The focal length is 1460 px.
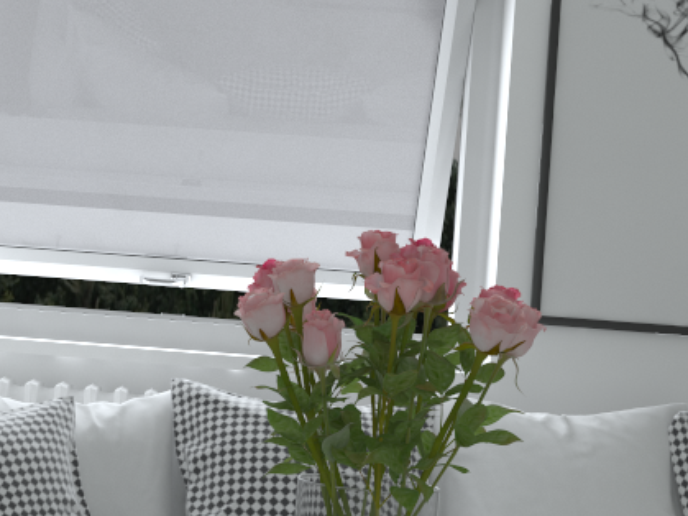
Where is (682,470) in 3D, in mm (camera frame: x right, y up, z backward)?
(634, -404, -2864)

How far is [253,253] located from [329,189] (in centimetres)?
26

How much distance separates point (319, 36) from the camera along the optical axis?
3.47m

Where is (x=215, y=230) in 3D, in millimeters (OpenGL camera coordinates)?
(-325, 69, -3692)

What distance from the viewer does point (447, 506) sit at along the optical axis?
9.11 feet

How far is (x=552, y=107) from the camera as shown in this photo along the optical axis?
10.7ft

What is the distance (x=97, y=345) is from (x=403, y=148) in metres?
0.95

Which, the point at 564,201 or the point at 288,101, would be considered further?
the point at 288,101

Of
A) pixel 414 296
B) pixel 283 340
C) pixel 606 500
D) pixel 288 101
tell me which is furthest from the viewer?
pixel 288 101

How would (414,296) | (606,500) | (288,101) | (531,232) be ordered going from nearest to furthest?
(414,296) → (606,500) → (531,232) → (288,101)

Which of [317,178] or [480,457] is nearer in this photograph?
[480,457]

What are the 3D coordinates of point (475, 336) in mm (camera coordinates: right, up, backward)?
(131, -79, -1502)

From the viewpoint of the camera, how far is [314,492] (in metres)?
1.64

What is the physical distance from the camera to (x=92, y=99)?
3.52m

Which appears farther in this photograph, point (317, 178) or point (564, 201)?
point (317, 178)

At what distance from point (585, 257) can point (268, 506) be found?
1000 mm

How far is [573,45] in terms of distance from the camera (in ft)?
10.8

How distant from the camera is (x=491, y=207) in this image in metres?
3.38

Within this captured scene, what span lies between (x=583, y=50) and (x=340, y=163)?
662 mm

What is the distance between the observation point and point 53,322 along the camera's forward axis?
3.31 meters

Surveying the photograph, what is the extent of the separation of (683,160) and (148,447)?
1348 mm

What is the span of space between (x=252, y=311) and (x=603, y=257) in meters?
1.83

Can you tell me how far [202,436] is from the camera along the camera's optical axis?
2786 mm
